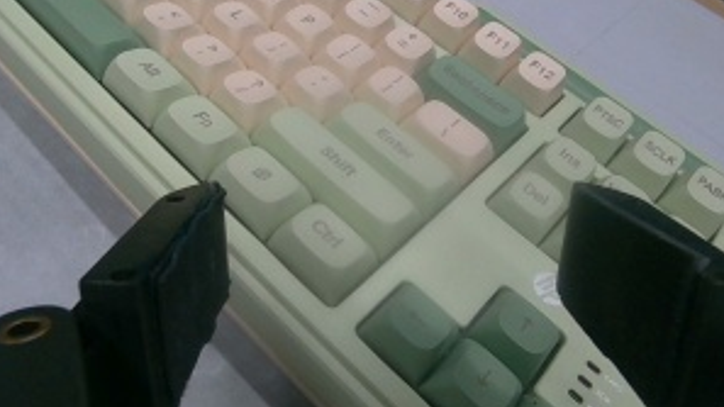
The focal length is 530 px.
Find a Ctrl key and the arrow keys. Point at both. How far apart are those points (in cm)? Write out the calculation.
Ctrl key: at (325, 244), depth ≈ 12.7 cm
Arrow keys: at (476, 354), depth ≈ 11.9 cm
Offset across the image ≈ 4.2 cm
Depth offset = 12.7 - 11.9 = 0.8 cm
Total distance = √(offset across the image² + depth offset²) = √(4.2² + 0.8²) = 4.3 cm
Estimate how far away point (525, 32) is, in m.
0.207
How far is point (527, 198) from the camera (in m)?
0.151
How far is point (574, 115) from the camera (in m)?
0.185
